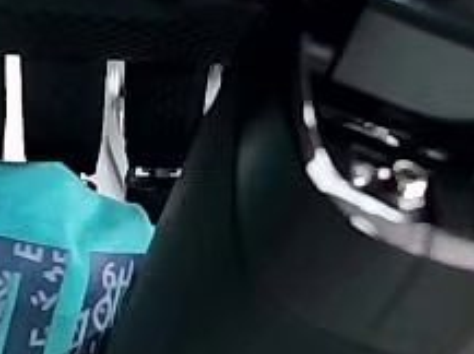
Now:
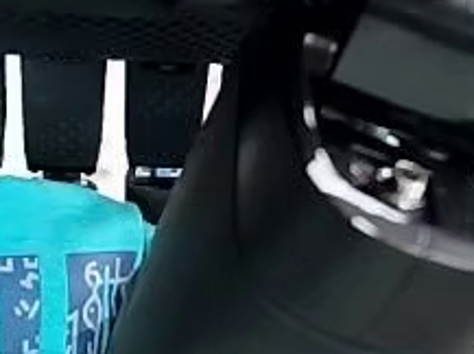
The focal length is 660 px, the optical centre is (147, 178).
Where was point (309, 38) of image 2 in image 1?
on the gripper
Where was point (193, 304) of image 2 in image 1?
on the gripper
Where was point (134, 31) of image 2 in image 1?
on the gripper
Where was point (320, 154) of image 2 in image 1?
on the gripper
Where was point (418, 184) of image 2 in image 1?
on the gripper
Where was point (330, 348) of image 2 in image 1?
on the gripper
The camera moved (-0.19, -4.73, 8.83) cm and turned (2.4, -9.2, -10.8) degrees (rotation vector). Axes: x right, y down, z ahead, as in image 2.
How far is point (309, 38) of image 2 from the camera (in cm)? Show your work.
In image 1: it moves with the camera, so can't triangulate
Depth by eye: about 6.3 cm
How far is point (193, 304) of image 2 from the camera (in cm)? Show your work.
In image 1: it moves with the camera, so can't triangulate
Depth by eye: about 6.8 cm
